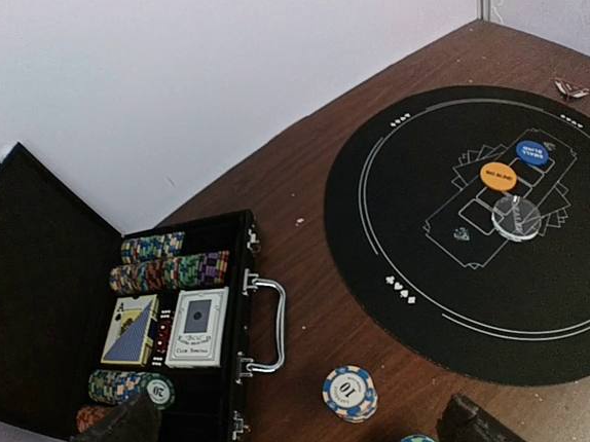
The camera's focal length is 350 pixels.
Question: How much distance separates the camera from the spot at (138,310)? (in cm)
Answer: 38.1 cm

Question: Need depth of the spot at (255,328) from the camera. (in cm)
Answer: 35.8 cm

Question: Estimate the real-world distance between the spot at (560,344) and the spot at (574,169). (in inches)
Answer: 10.0 in

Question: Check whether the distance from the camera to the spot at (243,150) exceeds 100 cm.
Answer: nope

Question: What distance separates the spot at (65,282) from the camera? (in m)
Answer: 0.358 m

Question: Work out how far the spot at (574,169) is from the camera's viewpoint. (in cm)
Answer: 36.1 cm

